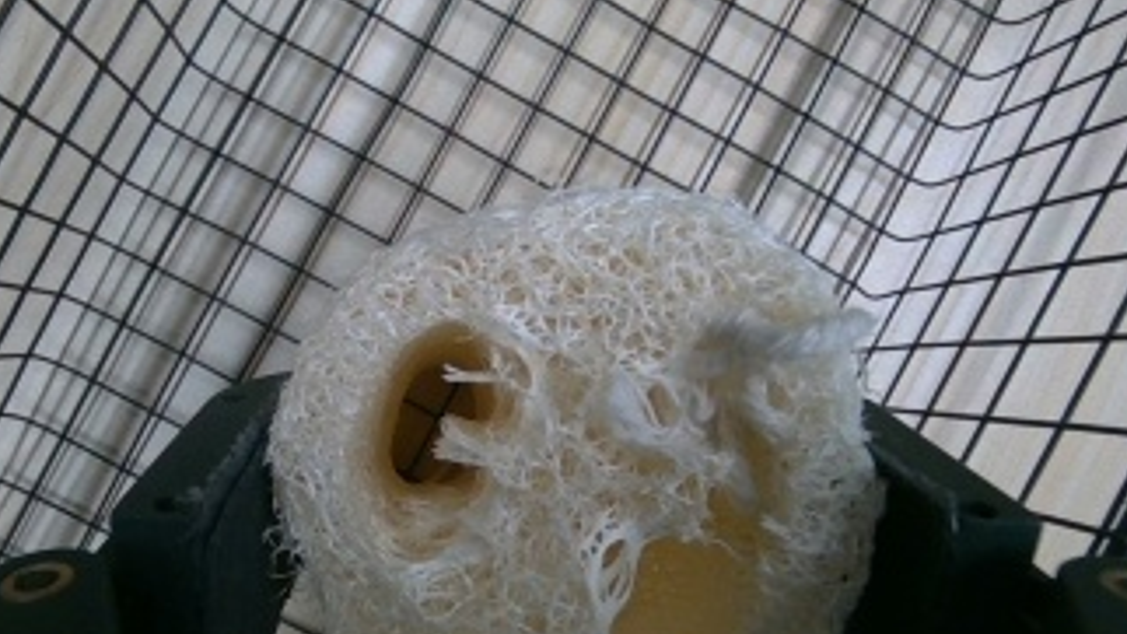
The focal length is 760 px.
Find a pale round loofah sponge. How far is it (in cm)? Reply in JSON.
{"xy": [582, 548], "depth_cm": 7.2}
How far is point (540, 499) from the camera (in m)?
0.072
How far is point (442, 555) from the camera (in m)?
0.074
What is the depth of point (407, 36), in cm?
15.5
